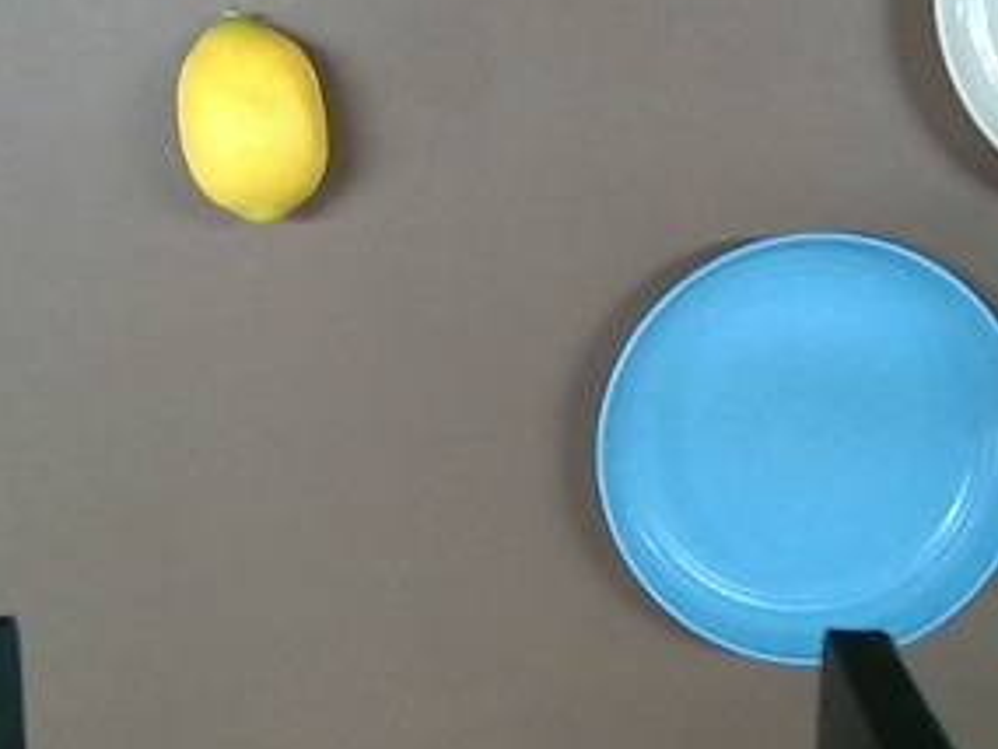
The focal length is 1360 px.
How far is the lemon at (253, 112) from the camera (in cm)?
57.8
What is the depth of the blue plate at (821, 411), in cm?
62.8
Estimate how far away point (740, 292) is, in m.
0.62
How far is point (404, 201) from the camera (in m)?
0.62
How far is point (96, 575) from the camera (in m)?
0.64
